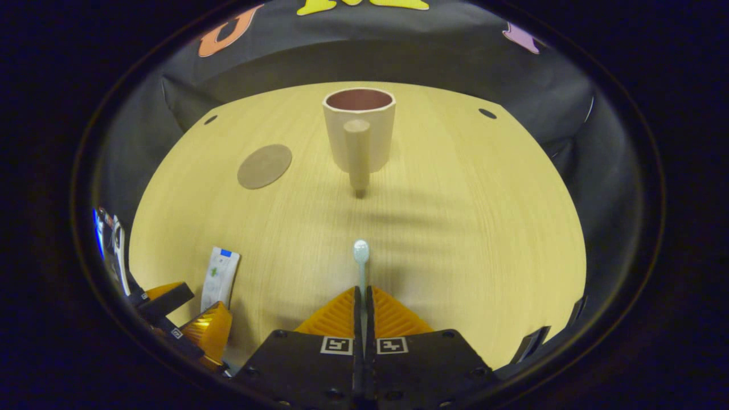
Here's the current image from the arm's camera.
Guess how far the point at [366, 229] is from the lens. (Unit: inches) Return JSON.

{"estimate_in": 8}

distance from camera to the point at [314, 238], in inches? Return JSON.

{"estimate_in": 8}

The point at [307, 91] closer than the point at [413, 301]? Return JSON.

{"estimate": false}

the depth at the point at [303, 162], in inches? Return JSON.

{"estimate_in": 10}

